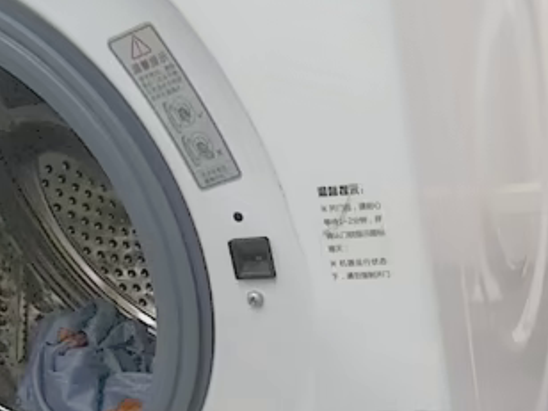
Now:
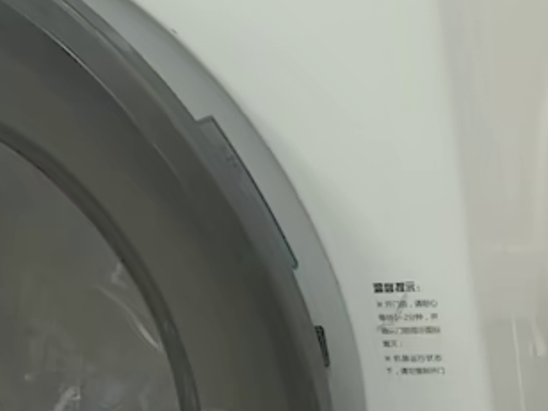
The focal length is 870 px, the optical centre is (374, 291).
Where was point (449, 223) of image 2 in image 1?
[391, 126]
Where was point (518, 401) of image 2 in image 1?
[462, 310]
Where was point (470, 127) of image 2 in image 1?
[411, 30]
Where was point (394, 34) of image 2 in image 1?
out of view
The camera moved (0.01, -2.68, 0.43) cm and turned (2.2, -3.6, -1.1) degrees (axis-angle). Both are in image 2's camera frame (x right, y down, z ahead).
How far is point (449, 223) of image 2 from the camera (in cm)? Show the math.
Same point in image 1: (391, 126)
Lens distortion: small
Corrected for the turn = (391, 126) rotated by (-2.2, 3.6, 1.1) degrees = (448, 161)
Shift in y = 161 − 223 = -62 px
Pixels from centre = 161 − 291 = -130 px
Depth = (focal length × move down − pixels from centre × move ahead) ÷ shift = (870 × (-2.68) − (-130) × 0.43) ÷ (-62) = (-2331.6 − (-55.9)) ÷ (-62) = -2275.7 ÷ (-62) = 36.7 cm
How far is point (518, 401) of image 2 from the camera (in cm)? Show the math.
Same point in image 1: (462, 310)
Lens distortion: small
Corrected for the turn = (462, 310) rotated by (-2.2, 3.6, 1.1) degrees = (517, 346)
Shift in y = 346 − 401 = -55 px
Pixels from centre = 346 − 291 = 55 px
Depth = (focal length × move down − pixels from centre × move ahead) ÷ shift = (870 × (-2.68) − 55 × 0.43) ÷ (-55) = (-2331.6 − 23.65) ÷ (-55) = -2355.25 ÷ (-55) = 42.8 cm
